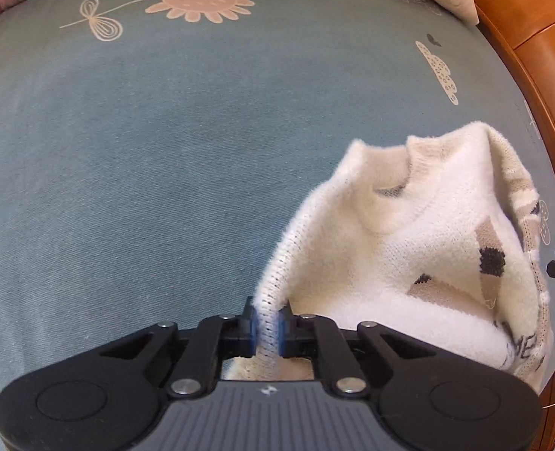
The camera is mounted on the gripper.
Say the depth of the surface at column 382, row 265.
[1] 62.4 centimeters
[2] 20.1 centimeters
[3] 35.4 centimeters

2

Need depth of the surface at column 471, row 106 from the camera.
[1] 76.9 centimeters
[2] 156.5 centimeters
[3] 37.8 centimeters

3

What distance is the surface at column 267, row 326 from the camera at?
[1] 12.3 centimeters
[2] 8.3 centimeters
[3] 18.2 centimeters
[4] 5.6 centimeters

1

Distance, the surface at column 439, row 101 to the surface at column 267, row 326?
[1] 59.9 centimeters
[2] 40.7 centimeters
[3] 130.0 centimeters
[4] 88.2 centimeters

2

